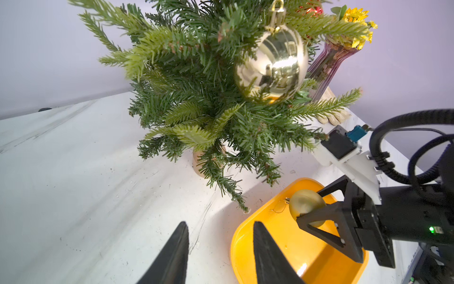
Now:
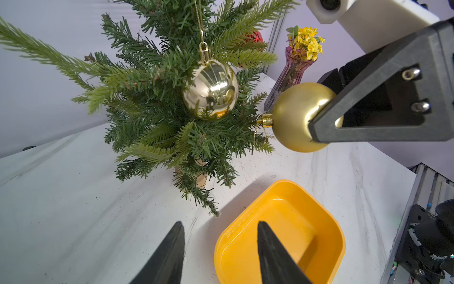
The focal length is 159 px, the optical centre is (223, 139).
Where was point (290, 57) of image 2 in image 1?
[330, 43]
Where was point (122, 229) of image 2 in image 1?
[136, 205]
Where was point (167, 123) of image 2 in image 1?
[196, 102]
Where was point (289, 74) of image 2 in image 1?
[325, 62]
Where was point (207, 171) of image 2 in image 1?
[242, 162]
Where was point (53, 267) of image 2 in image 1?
[68, 232]
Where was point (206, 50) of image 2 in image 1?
[280, 10]
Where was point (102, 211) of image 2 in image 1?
[116, 184]
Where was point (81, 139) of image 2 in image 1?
[97, 106]
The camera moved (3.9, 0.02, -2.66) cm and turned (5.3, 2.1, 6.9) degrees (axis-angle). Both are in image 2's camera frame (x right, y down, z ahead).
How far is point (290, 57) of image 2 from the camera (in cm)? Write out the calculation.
In image 1: (330, 43)
Lens distortion: small, but non-square pixels can throw off triangulation
Depth by eye: about 47.6 cm
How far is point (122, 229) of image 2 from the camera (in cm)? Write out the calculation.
In image 1: (136, 205)
Lens distortion: small, but non-square pixels can throw off triangulation
Depth by eye: about 32.6 cm
